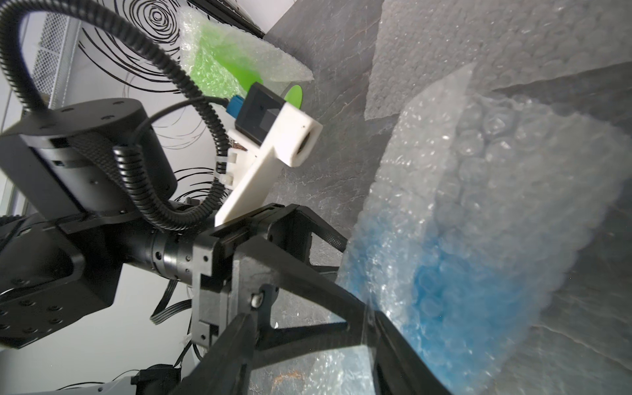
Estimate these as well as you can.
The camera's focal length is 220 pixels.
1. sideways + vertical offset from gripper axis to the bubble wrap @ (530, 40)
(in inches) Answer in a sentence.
Before approaching the bubble wrap @ (530, 40), the arm must first move 5.7in to the right and 4.3in up.
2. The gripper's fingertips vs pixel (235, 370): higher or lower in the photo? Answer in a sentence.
In the photo, the gripper's fingertips appear higher than pixel (235, 370).
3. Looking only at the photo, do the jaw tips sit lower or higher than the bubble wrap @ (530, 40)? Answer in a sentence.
The jaw tips are lower in the photo.
